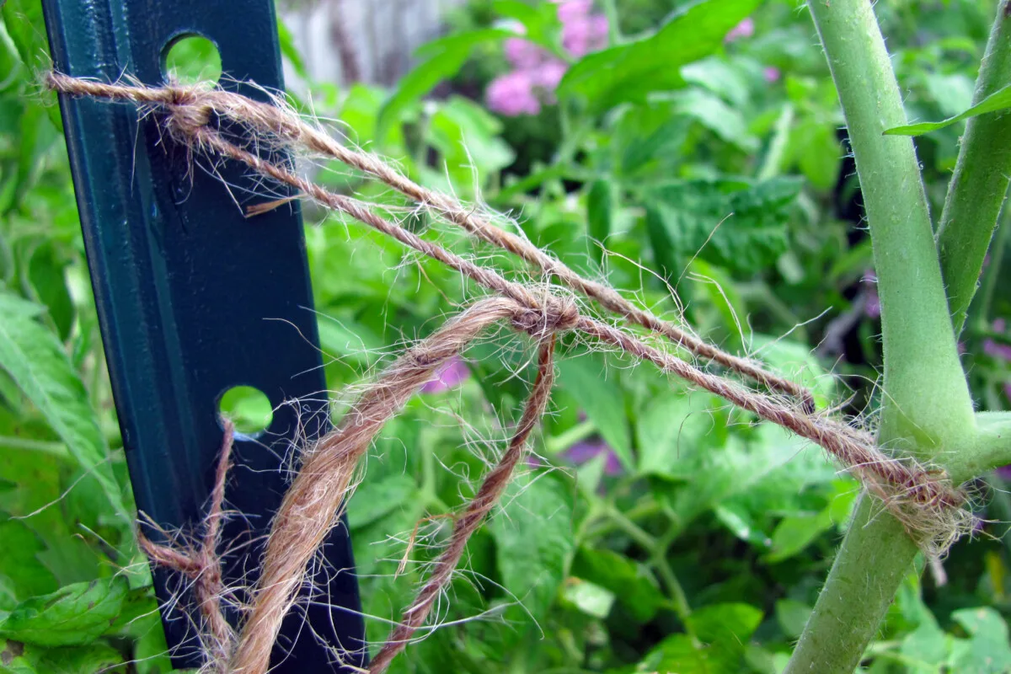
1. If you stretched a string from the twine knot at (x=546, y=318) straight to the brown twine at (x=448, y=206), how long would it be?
2.1 cm.
